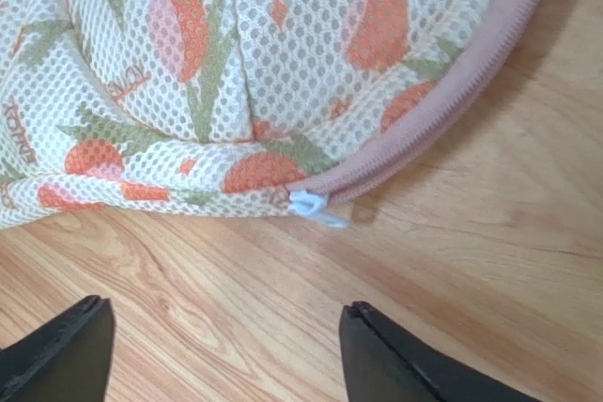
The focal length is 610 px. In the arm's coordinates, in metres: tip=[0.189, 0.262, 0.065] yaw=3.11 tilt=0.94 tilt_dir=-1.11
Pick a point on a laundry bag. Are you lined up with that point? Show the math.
Laundry bag: pixel (172, 61)
Spot straight below the gripper: (319, 285)
Error right in the picture ≈ -0.034 m
Error up in the picture ≈ 0.070 m
Picture right, in the arm's axes = (cos(yaw), sin(yaw)) = (cos(3.11), sin(3.11)) = (-1.000, 0.032)
Picture up, in the arm's axes = (-sin(yaw), cos(yaw)) = (-0.032, -1.000)
Move = error right × picture right + error up × picture up = -0.034 × (-1.000, 0.032) + 0.070 × (-0.032, -1.000) = (0.032, -0.071) m
New position = tip + move = (0.189, 0.262) + (0.032, -0.071) = (0.221, 0.191) m
Distance to move = √(0.032² + (-0.071)²) = 0.078 m
Lined up (within 0.02 m)? 0.078 ≥ 0.02, so no
